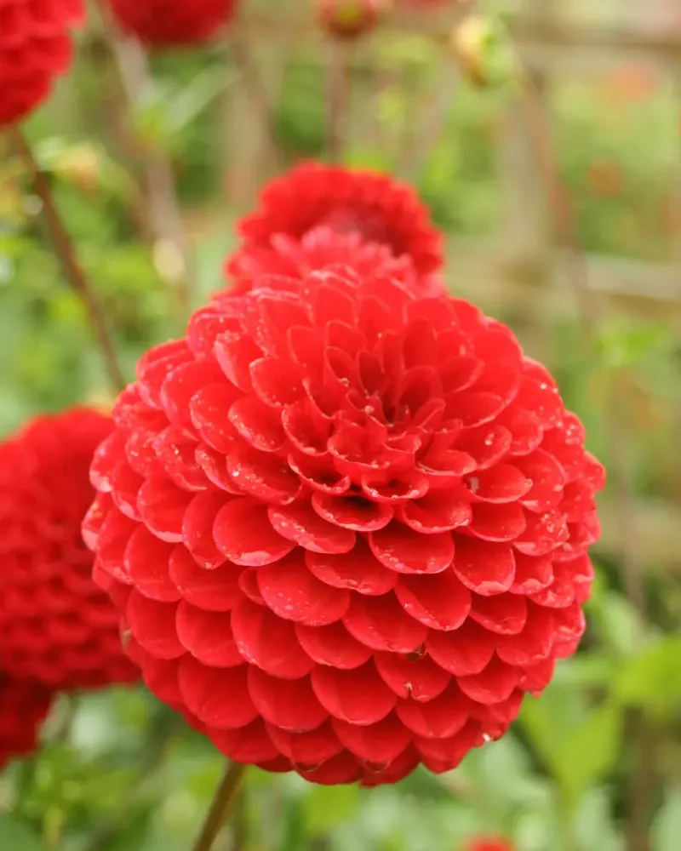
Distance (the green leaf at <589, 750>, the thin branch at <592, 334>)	10.7 cm
